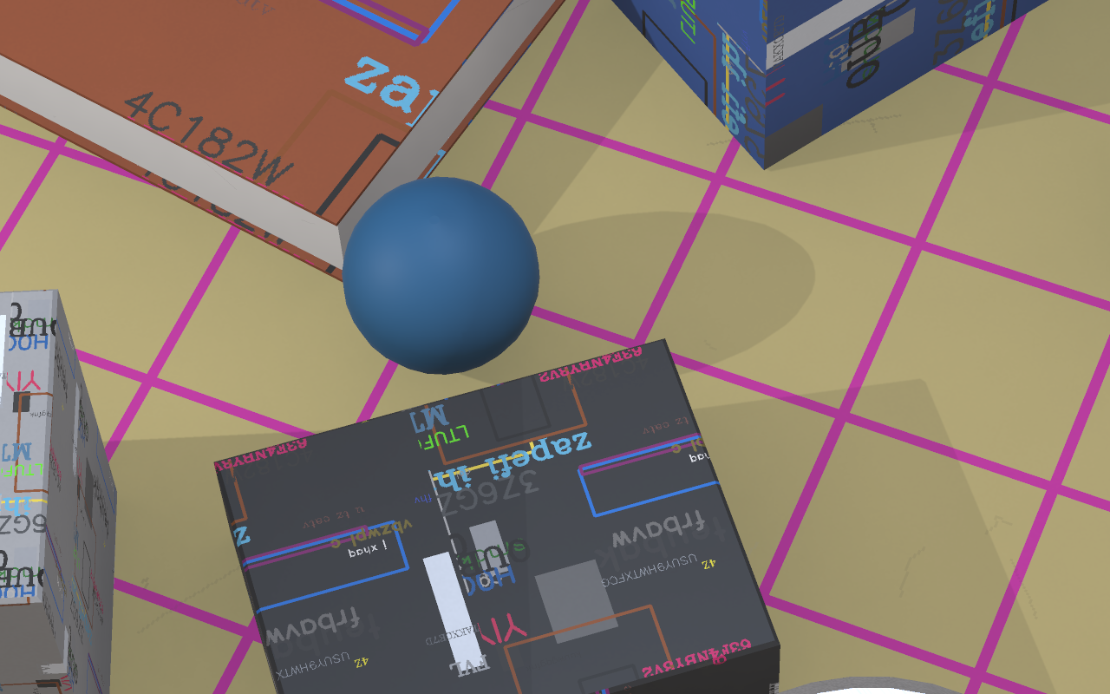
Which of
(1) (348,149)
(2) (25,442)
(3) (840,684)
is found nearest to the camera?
(3) (840,684)

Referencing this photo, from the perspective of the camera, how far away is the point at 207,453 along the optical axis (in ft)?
2.309

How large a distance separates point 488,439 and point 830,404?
0.254ft

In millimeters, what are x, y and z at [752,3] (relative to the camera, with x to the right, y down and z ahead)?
(39, -68, 693)

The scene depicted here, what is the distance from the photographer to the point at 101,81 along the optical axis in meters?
0.727

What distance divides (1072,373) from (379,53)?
0.159 meters

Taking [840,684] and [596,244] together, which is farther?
[596,244]

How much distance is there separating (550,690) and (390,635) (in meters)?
0.032

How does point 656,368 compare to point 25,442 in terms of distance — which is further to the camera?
point 656,368

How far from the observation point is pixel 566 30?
0.758 meters

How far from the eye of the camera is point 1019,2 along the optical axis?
0.749 metres

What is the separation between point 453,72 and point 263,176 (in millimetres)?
46

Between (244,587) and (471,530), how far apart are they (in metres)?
0.055

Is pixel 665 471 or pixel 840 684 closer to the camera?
pixel 840 684

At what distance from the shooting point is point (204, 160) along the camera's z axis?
72.2 centimetres

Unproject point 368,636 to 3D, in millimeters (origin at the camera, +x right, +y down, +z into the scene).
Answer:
(-35, 54, 647)

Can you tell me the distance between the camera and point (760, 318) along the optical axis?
2.349ft

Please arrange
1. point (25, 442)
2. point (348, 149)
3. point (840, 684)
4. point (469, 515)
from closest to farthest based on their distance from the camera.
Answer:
point (840, 684), point (25, 442), point (469, 515), point (348, 149)

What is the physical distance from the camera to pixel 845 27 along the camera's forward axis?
0.712 m

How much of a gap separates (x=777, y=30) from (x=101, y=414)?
0.158 m

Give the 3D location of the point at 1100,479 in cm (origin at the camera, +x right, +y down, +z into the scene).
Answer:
(10.9, 2.6, 69.3)

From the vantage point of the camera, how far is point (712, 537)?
656 millimetres

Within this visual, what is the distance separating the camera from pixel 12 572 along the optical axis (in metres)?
0.603
